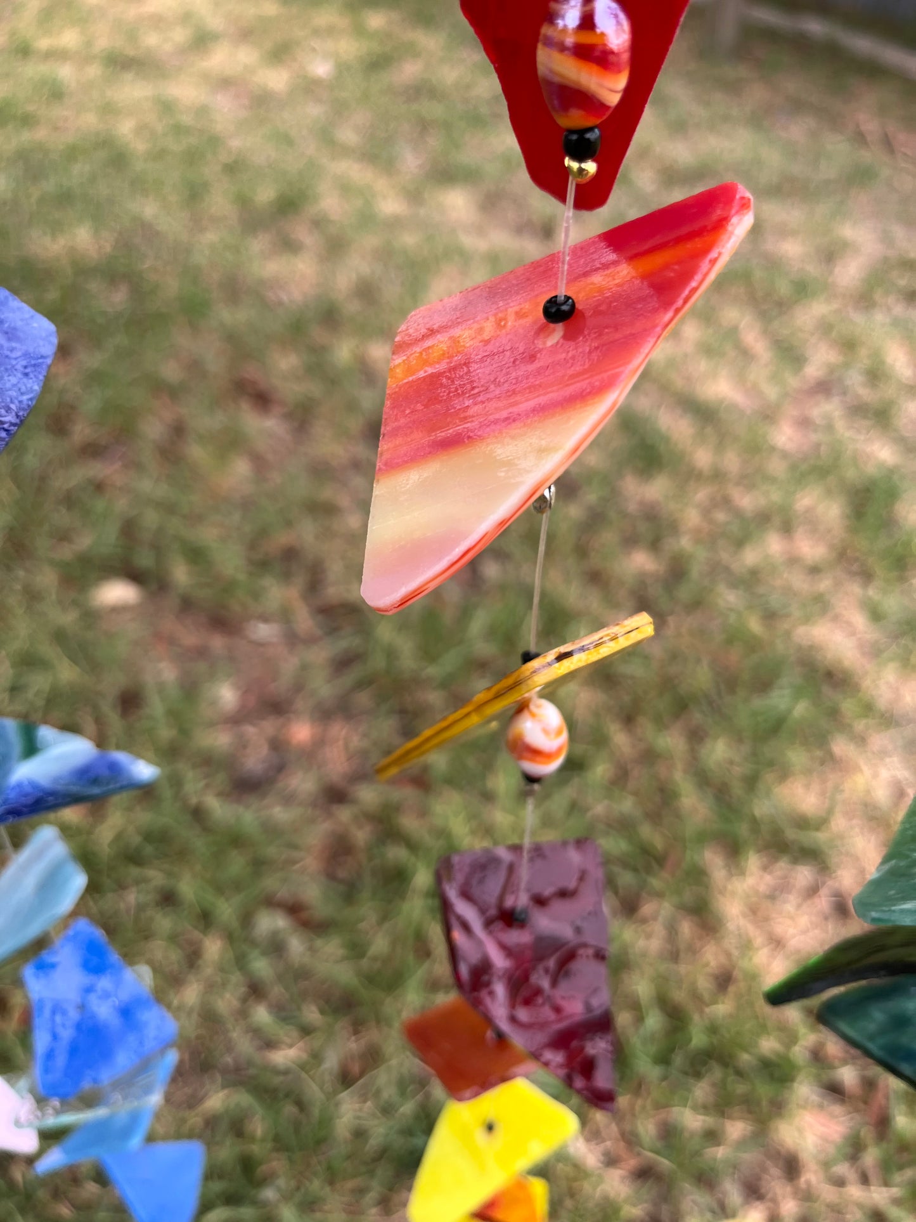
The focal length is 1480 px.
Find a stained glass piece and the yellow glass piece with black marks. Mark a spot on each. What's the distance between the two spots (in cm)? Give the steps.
Stained glass piece: pixel (524, 385), depth ≈ 21.5 cm
Yellow glass piece with black marks: pixel (522, 687), depth ≈ 23.0 cm
Gap in the image plane ≈ 4.5 cm
Depth gap = 23.0 - 21.5 = 1.5 cm
Total distance = √(gap in the image plane² + depth gap²) = √(4.5² + 1.5²) = 4.7 cm
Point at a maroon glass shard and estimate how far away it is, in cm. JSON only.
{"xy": [536, 954], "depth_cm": 28.0}
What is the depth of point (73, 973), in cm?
28.0
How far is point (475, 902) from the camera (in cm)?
28.7
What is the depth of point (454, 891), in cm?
28.7
